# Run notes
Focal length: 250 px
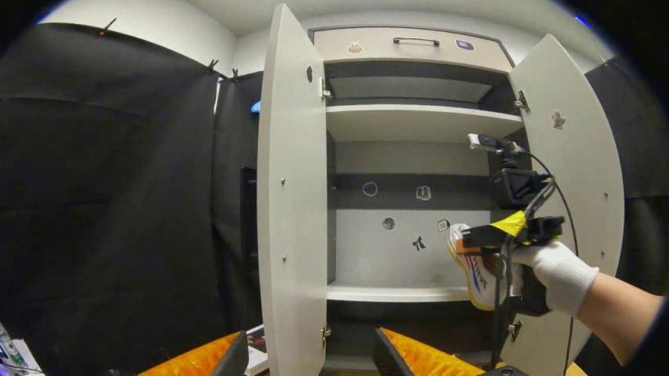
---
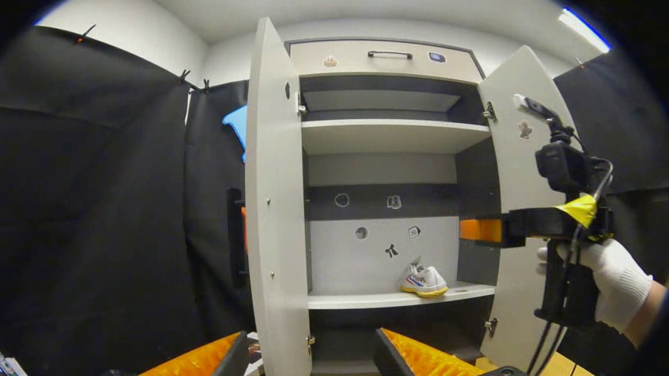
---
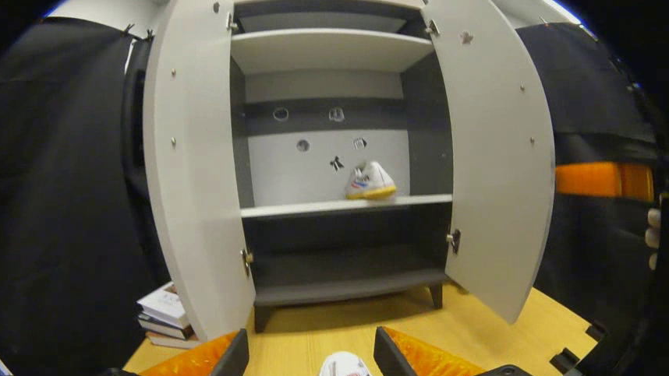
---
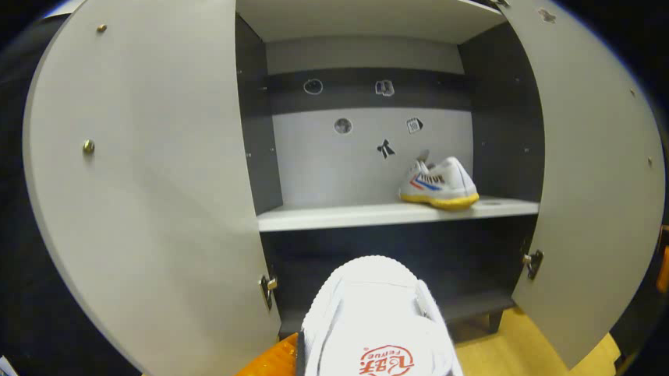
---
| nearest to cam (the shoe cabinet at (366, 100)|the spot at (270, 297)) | spot at (270, 297) |
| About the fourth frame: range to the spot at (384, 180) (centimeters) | 58.1 |
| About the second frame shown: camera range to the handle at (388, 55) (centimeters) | 53.2 |
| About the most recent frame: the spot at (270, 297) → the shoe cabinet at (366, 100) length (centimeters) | 49.2 |
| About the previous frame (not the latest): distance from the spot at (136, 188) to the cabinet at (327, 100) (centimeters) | 76.4 |
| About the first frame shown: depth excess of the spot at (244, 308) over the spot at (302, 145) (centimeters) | 52.8 |
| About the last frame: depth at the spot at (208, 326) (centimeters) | 15.2 |
